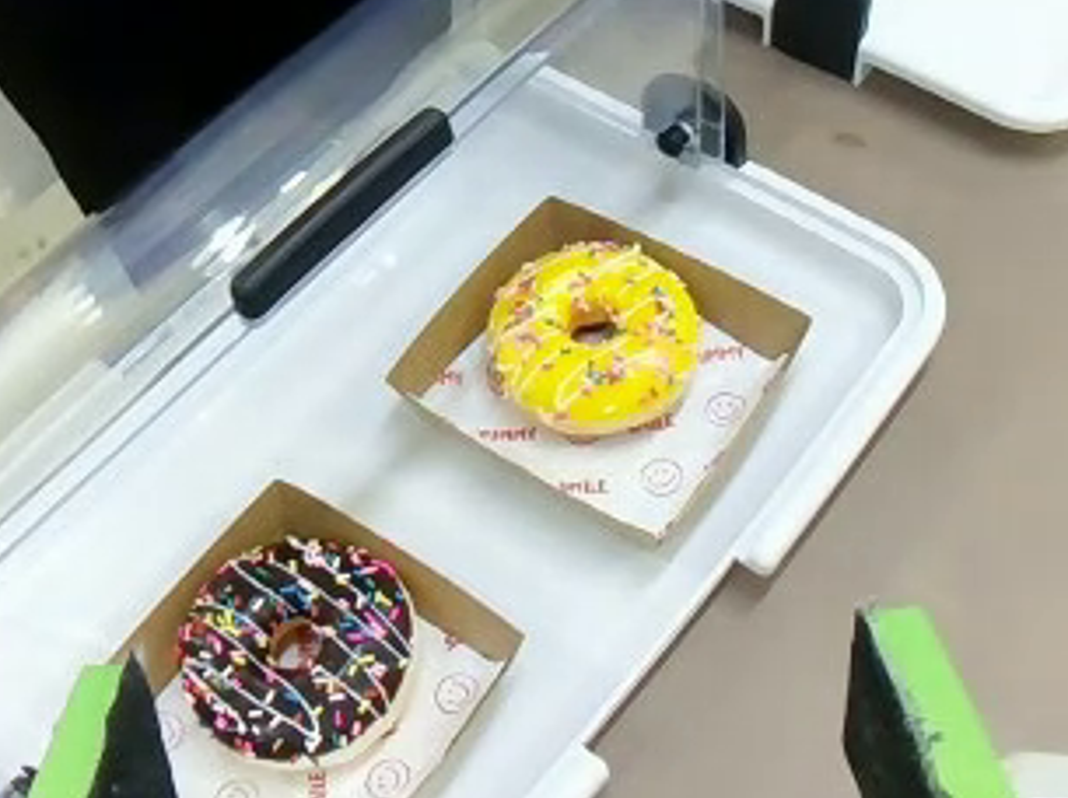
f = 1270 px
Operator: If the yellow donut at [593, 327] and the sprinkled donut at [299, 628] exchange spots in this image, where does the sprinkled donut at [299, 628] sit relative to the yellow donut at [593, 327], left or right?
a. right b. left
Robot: a
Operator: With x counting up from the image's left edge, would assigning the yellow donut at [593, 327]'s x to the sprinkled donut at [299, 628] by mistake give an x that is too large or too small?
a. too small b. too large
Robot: b
